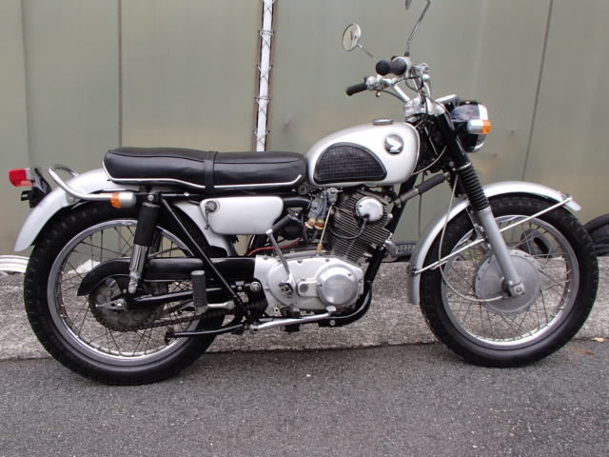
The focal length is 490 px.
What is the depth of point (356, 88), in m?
1.988
